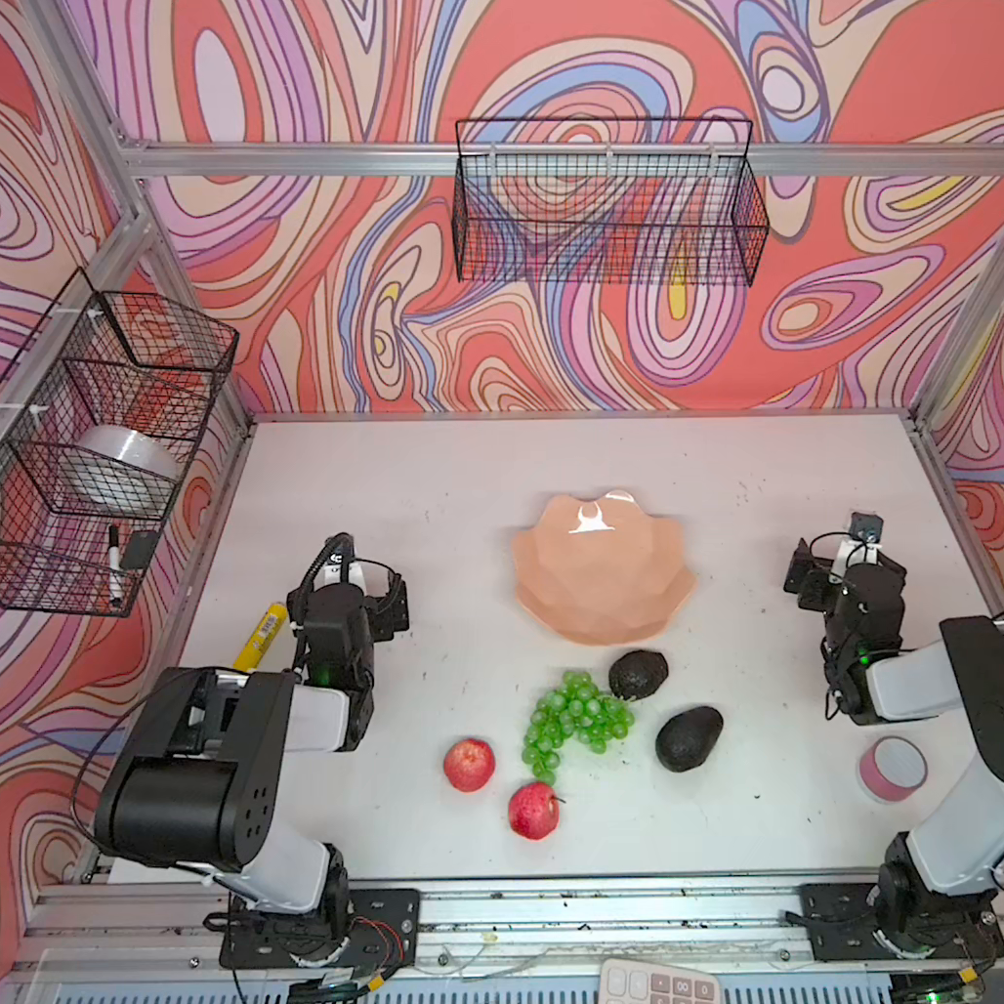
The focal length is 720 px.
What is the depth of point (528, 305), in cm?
112.5
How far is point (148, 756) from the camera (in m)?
0.483
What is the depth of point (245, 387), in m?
1.220
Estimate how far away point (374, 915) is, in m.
0.749
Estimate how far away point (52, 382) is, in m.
0.746
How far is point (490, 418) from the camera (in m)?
1.274
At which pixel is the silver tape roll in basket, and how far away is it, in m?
(140, 460), 0.749 m
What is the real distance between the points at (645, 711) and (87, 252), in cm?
88.7
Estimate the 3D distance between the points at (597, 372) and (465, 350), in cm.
22.7
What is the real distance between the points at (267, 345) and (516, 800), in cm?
80.1
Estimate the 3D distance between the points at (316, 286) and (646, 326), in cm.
51.3
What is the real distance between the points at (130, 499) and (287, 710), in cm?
37.5
